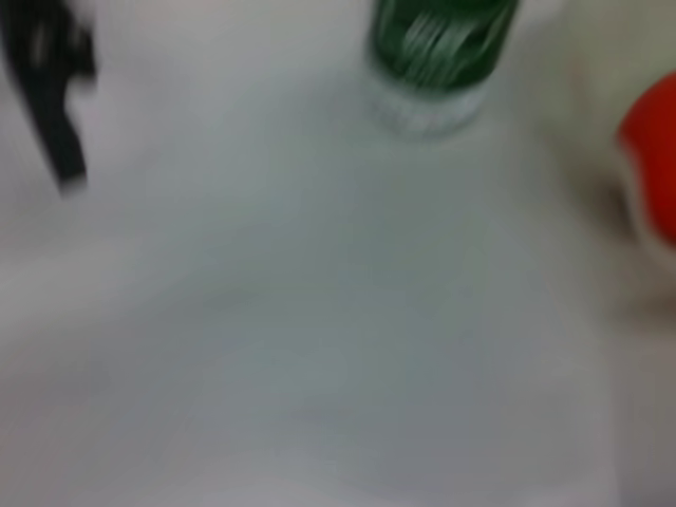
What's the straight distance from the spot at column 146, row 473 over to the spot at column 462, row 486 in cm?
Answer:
11.4 cm
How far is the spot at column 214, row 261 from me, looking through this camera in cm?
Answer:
26.9 cm
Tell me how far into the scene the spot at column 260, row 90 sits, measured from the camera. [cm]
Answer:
30.9 cm
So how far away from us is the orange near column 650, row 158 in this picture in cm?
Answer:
24.8 cm
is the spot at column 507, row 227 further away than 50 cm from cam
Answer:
No
